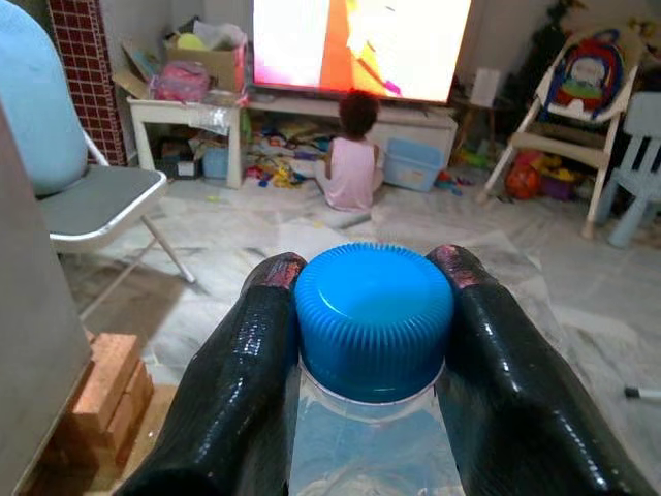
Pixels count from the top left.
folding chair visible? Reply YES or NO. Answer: YES
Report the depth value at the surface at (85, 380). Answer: ~84.6 cm
